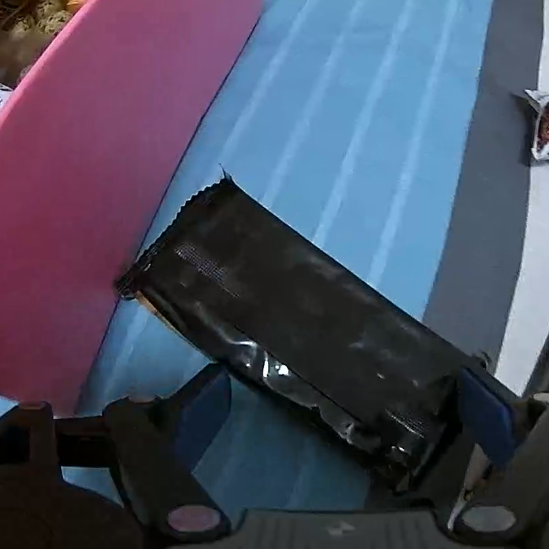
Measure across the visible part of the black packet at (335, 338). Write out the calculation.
True size ≈ 4.5 cm
Edge pixels: (290, 401), (372, 289)
Size in the image = √((372 - 290)² + (401 - 289)²) = 139 px
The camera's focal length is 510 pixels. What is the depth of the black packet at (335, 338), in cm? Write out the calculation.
Distance from the camera = focal length · true size / size in the image = 510 · 4.5 / 139 = 16.5 cm
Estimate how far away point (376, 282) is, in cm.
17.1
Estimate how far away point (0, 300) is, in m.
0.082
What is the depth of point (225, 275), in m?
0.157
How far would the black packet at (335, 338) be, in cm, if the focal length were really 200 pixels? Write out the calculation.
Distance from the camera = focal length · true size / size in the image = 200 · 4.5 / 139 = 6.5 cm
